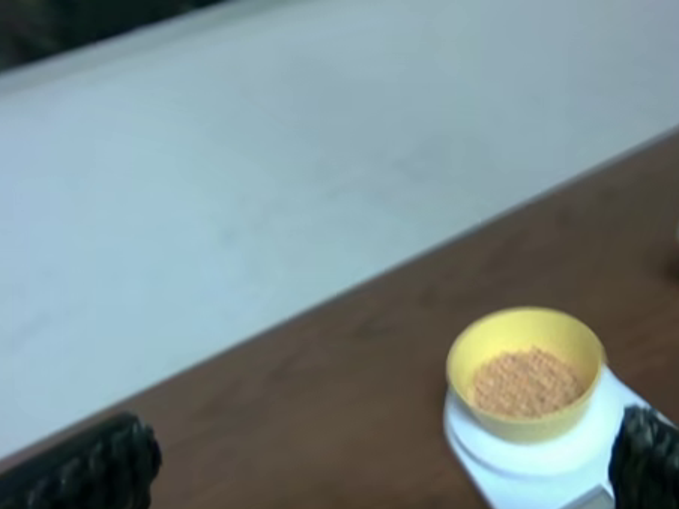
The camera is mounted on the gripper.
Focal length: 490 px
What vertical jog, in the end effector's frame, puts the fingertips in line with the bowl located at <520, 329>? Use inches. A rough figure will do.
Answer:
Down by 6 inches
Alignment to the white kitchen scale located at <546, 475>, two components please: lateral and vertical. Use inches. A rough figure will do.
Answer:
Right by 5 inches, down by 9 inches
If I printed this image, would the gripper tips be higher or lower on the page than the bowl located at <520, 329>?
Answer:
Lower
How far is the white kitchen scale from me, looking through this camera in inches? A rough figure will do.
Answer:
14 inches
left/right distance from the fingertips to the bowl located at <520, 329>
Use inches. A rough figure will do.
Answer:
Right by 5 inches
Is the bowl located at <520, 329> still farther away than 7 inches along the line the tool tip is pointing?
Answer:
Yes
